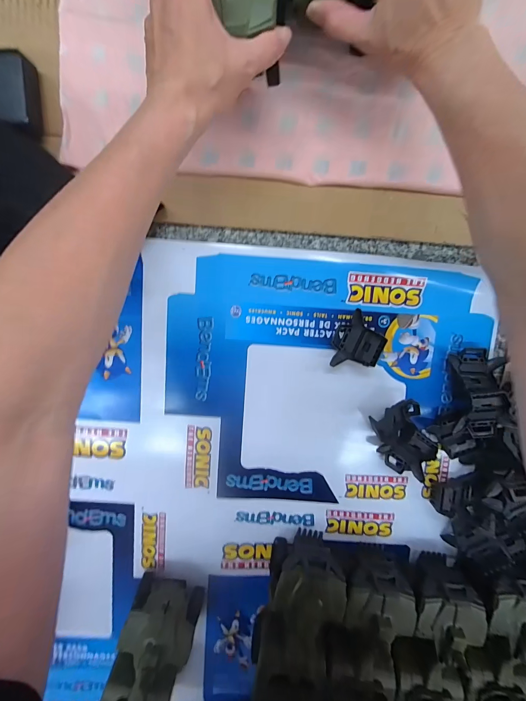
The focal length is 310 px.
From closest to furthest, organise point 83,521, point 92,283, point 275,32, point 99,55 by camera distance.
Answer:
point 92,283, point 275,32, point 99,55, point 83,521

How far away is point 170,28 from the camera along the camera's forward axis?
0.660 feet

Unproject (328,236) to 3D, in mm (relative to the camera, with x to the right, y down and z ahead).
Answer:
(73, -130, 350)

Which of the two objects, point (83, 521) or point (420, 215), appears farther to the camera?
point (83, 521)

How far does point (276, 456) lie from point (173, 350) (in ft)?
0.598

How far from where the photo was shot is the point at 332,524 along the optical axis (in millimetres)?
394

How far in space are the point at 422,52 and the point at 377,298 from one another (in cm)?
20.9

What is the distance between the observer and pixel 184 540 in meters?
0.391

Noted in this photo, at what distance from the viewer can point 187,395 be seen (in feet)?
1.211

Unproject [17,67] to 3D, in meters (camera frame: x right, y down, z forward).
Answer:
(-0.237, -0.273, 0.291)

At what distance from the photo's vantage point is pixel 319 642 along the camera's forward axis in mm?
361

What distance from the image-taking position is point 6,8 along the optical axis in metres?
0.308

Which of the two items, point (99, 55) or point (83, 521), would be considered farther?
point (83, 521)

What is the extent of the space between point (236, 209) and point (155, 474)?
1.076ft

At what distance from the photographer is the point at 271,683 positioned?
33.9 centimetres

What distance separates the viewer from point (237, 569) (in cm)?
39.4

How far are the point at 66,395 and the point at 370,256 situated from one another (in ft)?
1.063

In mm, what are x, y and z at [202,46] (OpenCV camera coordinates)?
(-41, -203, 204)

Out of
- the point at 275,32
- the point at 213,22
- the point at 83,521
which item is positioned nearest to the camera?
the point at 213,22

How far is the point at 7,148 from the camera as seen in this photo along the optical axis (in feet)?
0.843

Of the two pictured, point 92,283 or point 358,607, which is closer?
point 92,283

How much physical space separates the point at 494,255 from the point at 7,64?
460mm

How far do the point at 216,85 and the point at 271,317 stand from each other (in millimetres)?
212
